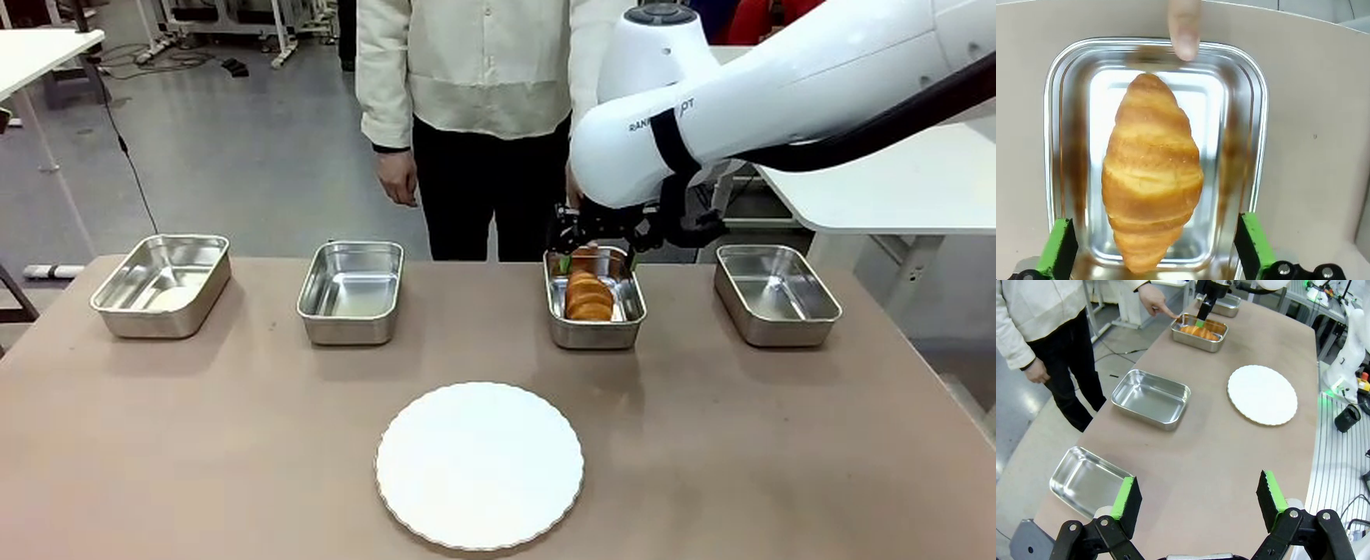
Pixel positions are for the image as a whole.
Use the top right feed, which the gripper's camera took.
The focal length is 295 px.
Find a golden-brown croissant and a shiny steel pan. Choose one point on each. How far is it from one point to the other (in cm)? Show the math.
Golden-brown croissant: at (1150, 170), depth ≈ 17.9 cm
Shiny steel pan: at (1069, 96), depth ≈ 18.4 cm
Gap in the image plane ≈ 7.0 cm
Depth gap = 18.4 - 17.9 = 0.5 cm
Distance = sqrt(gap in the image plane^2 + depth gap^2) = sqrt(7.0^2 + 0.5^2) = 7.0 cm
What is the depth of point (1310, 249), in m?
0.235
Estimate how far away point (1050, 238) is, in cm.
12.3
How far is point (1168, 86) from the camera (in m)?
0.196
